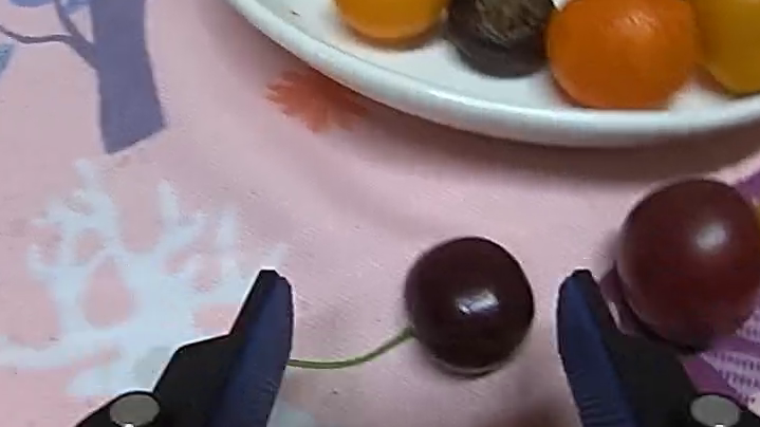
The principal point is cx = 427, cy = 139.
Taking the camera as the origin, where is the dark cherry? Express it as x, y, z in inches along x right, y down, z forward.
(0.4, 1.4, 5.1)
